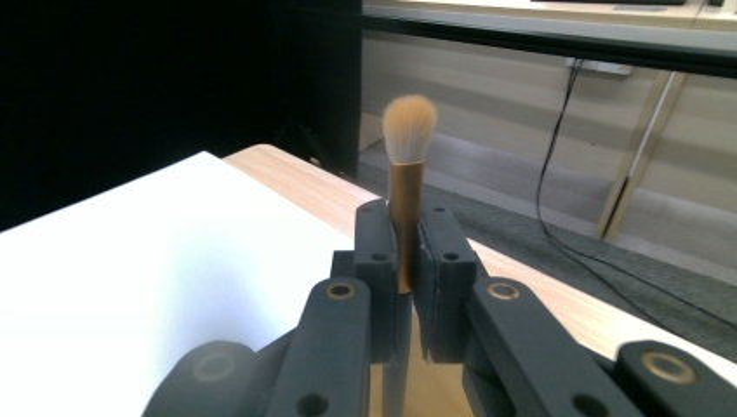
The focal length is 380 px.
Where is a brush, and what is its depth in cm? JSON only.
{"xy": [411, 115], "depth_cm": 8.8}
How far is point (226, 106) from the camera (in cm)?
135.4
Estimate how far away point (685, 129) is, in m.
1.053
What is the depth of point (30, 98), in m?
0.932
